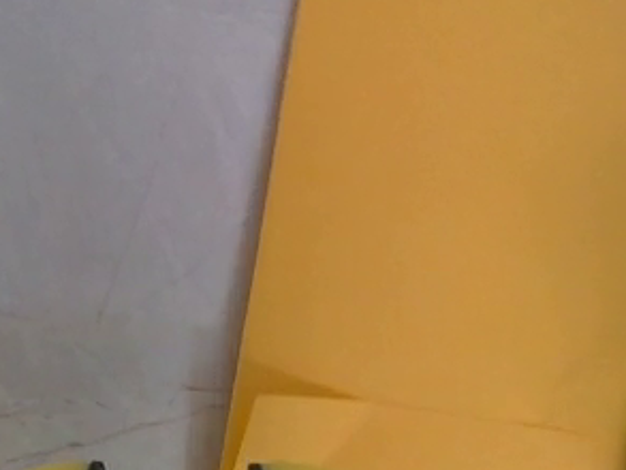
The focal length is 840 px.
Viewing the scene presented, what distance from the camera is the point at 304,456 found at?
0.420 ft

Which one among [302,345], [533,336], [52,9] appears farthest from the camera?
[533,336]

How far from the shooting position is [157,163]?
113mm

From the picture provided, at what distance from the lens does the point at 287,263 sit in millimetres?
125

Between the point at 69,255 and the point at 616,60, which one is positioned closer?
the point at 69,255

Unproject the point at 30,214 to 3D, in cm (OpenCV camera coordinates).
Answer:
(-3.6, -0.3, 10.5)

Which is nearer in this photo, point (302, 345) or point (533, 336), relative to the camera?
point (302, 345)

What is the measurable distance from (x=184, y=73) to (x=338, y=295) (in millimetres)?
41

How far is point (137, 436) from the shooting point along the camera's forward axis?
115 mm

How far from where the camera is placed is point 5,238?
103 mm

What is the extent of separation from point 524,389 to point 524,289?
1.7 cm

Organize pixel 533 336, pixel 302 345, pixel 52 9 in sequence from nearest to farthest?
pixel 52 9, pixel 302 345, pixel 533 336

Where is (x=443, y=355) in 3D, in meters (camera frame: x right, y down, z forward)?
(0.020, 0.019, 0.140)

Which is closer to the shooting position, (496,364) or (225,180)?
(225,180)

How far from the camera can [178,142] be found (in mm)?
115

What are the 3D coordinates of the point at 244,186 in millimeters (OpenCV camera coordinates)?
(-10, -7, 120)

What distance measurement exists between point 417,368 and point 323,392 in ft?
0.056

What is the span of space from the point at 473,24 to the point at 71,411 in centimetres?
8.6

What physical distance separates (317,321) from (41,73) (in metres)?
0.054

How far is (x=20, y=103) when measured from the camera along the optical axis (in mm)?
103

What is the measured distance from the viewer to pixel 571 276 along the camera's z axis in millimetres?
151

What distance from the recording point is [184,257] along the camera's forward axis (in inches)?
4.58

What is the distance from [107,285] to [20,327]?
0.013 m
